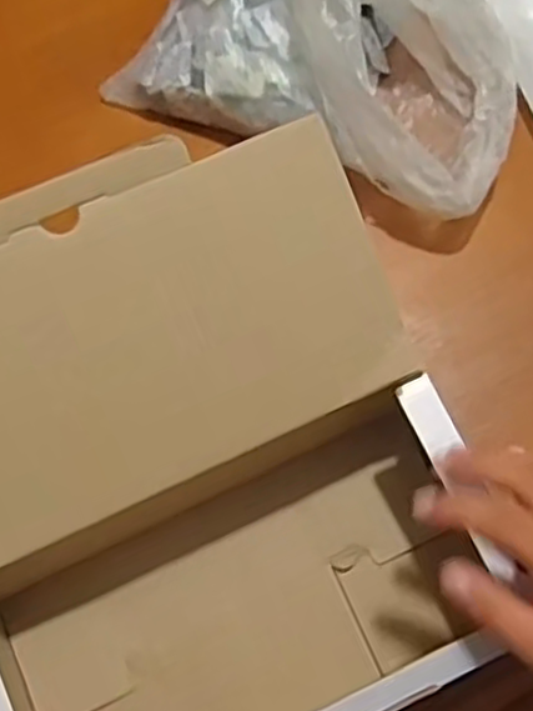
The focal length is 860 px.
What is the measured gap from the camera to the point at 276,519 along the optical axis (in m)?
0.532

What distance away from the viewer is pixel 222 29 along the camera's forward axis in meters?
0.583

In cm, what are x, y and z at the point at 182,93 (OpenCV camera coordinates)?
(-5.6, -17.7, 59.3)

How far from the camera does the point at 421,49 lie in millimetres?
596

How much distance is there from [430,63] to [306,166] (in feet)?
0.696

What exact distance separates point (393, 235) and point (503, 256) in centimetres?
7.7

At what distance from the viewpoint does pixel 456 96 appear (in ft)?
1.974

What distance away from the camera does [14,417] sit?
0.450 m

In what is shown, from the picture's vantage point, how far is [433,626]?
0.507 meters

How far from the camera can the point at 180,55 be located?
1.946 feet

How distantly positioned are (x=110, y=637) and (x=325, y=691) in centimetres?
13.3

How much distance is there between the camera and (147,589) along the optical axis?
0.526 metres

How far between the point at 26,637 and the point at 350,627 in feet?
0.636

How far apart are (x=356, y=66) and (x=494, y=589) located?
0.326 metres

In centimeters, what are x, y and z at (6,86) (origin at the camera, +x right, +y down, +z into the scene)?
(-19.0, -19.6, 64.8)

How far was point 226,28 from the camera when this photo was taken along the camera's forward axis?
583mm

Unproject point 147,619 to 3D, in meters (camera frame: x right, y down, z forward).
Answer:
(-0.072, 0.162, 0.521)

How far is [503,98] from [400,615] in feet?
1.115
